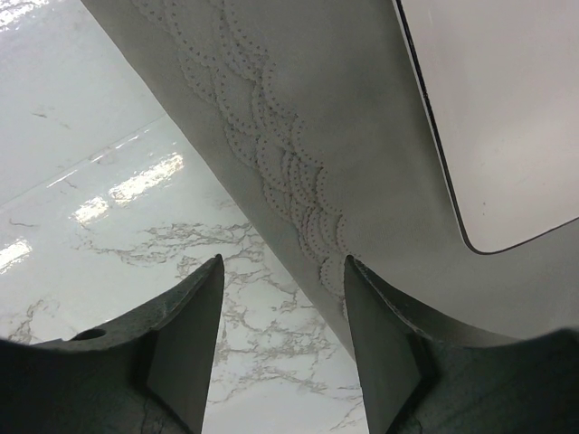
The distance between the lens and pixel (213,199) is 19.8cm.
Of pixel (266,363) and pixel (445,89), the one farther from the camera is pixel (266,363).
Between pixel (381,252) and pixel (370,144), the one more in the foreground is pixel (370,144).
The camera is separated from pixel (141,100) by 17.0cm.
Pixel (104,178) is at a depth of 18.3cm.
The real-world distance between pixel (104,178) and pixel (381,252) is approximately 16.4cm.
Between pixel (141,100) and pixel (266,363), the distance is 19.4cm.
